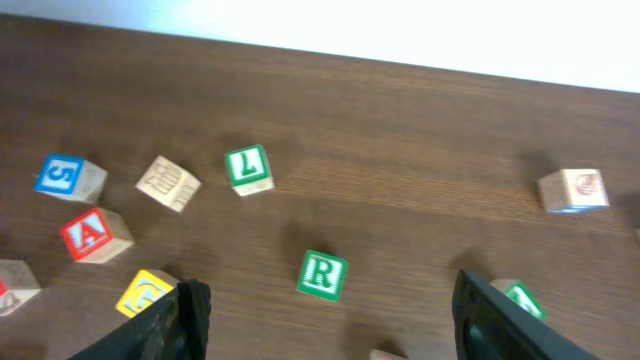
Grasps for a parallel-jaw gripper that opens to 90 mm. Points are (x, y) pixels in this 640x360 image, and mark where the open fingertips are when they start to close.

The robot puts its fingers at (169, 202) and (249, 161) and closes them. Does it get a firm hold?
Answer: No

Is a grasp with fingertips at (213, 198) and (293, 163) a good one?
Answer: Yes

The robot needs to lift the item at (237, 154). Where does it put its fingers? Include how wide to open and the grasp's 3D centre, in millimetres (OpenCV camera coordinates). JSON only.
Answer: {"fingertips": [[222, 184], [281, 165]], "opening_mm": 53, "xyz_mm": [-59, -5, 282]}

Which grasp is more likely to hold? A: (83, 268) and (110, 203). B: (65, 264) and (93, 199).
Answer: A

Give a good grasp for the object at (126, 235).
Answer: [[60, 248], [150, 230]]

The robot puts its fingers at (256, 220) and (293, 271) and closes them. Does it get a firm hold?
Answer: No

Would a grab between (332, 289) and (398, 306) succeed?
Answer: No

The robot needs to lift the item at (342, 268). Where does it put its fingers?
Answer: [[289, 266], [354, 285]]

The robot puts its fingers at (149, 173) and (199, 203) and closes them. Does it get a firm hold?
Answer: Yes

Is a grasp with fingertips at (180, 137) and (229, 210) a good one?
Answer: No

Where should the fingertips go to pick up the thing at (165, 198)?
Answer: [[155, 149], [195, 229]]

